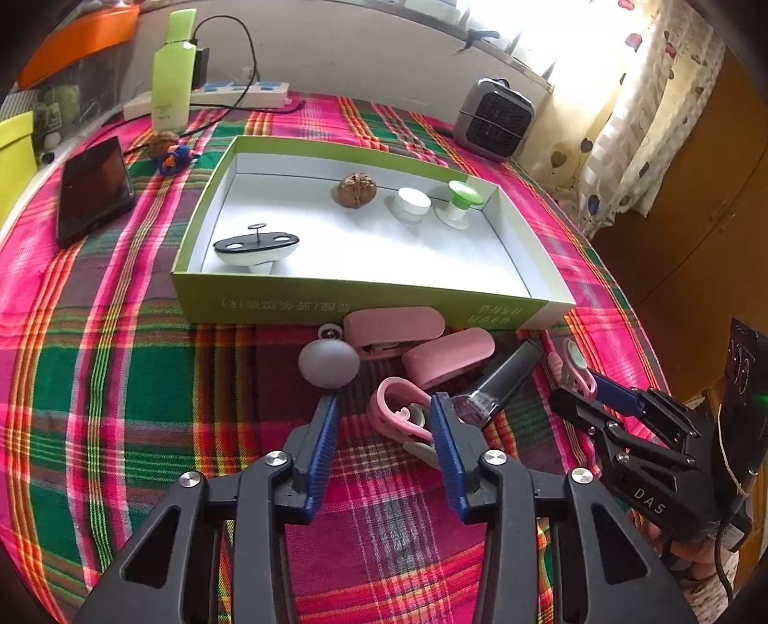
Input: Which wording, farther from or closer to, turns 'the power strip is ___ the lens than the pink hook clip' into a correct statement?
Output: farther from
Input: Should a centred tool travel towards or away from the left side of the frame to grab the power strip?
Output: towards
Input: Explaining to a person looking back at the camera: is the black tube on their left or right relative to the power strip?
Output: left
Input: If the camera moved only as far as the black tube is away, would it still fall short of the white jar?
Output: yes
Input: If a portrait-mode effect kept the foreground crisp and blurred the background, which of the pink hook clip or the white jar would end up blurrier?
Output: the white jar
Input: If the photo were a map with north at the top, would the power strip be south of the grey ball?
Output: no
